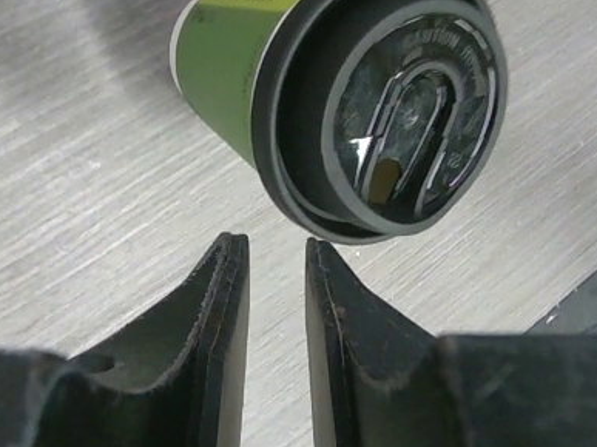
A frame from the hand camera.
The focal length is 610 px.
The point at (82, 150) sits 247 mm from the camera.
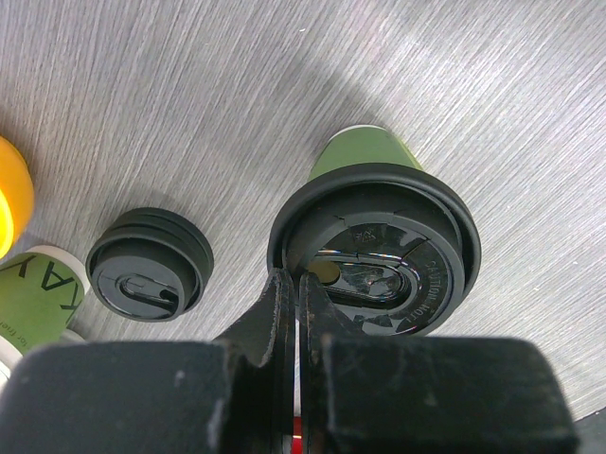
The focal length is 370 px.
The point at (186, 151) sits 263 mm from the camera.
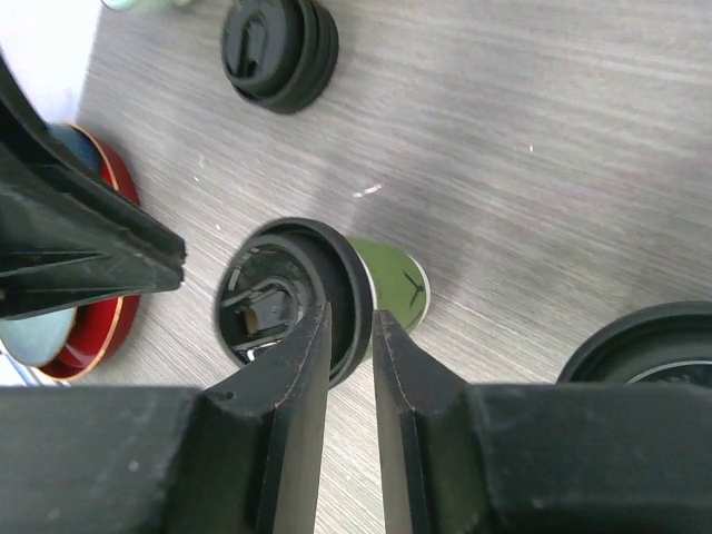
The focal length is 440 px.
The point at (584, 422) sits 33 mm from the camera.
